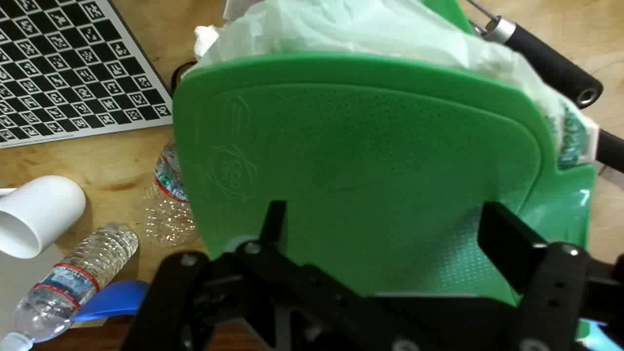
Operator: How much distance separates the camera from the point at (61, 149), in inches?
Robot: I'd say 19.2 inches.
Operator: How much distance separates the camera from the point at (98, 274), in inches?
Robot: I'd say 19.0 inches.
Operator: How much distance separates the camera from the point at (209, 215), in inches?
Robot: I'd say 8.5 inches.
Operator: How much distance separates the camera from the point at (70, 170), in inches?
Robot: I'd say 20.0 inches.
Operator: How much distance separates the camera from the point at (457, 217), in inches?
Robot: I'd say 6.6 inches.
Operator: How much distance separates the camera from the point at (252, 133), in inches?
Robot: I'd say 6.9 inches.
